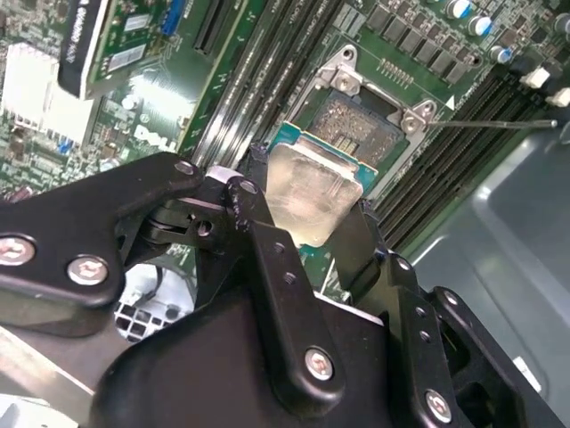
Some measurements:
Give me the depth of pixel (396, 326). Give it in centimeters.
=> 8.6 centimeters.
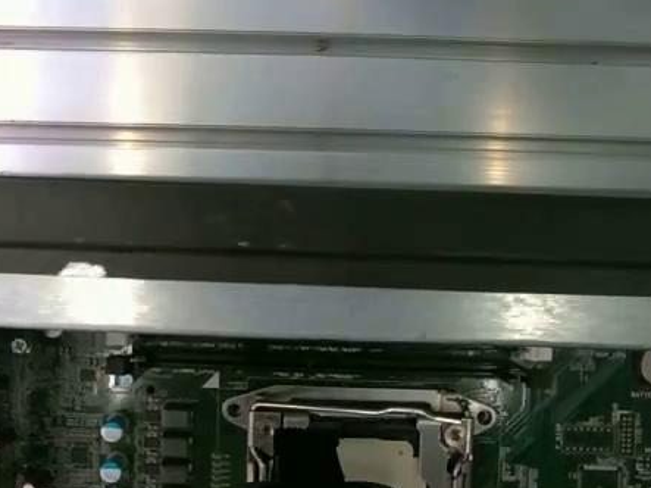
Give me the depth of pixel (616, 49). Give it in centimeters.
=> 25.4 centimeters.
